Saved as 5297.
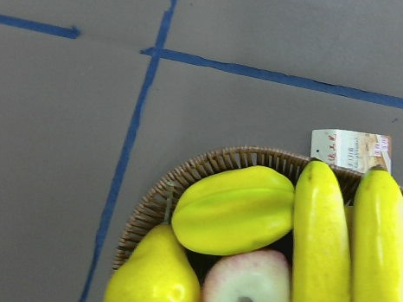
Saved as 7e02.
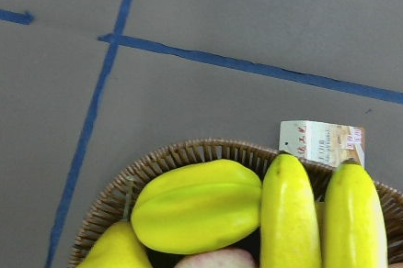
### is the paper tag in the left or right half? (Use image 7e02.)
right

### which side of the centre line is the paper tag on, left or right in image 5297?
right

